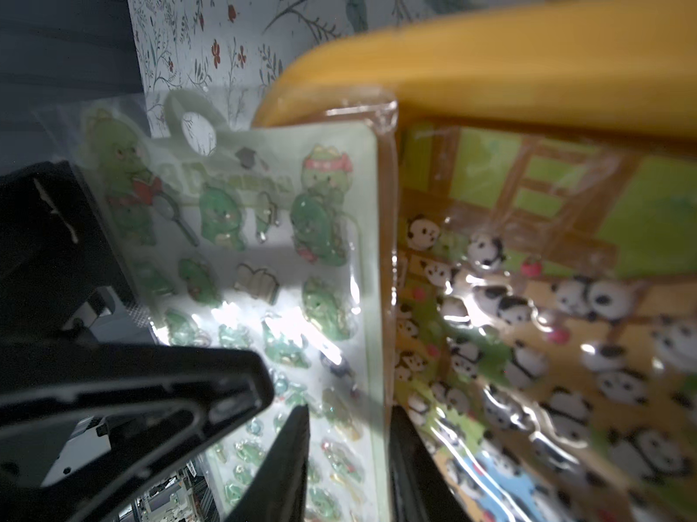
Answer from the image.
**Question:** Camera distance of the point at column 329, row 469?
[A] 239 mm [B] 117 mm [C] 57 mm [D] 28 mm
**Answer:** [B]

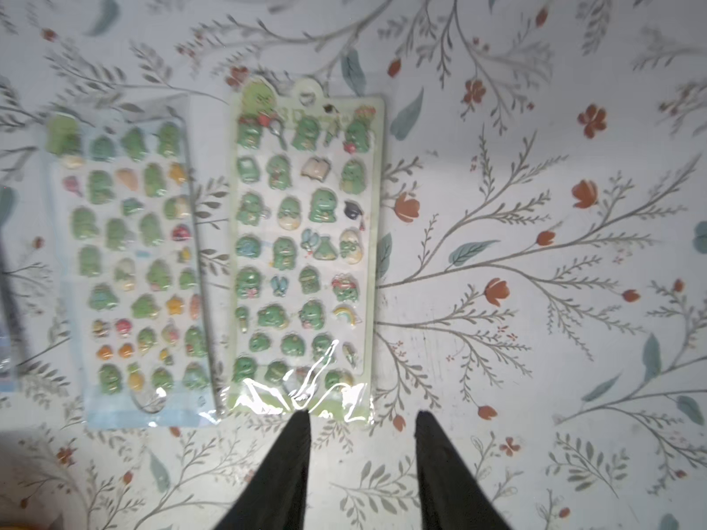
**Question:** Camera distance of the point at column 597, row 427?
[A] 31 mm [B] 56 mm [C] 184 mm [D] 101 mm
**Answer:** [C]

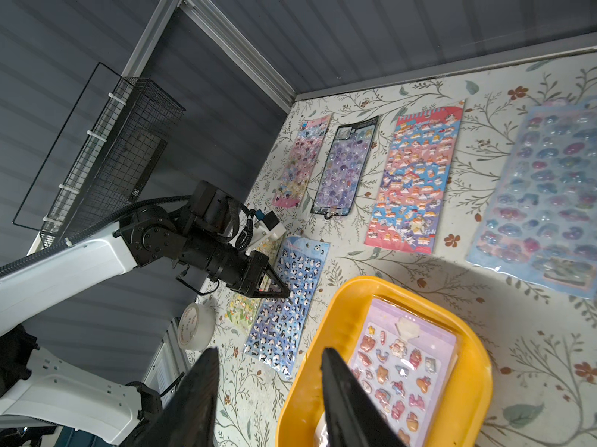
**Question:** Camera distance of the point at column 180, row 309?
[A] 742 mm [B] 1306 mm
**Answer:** [A]

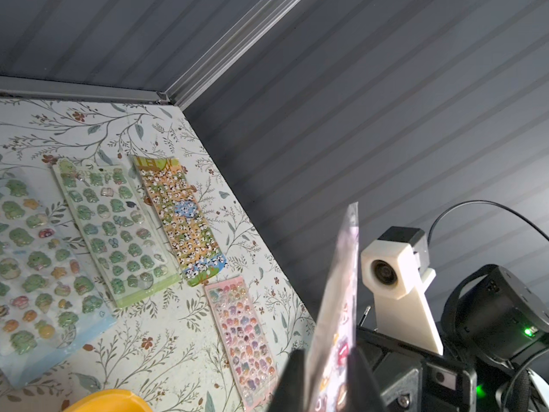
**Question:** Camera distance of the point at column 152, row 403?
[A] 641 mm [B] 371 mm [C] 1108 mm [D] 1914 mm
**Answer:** [B]

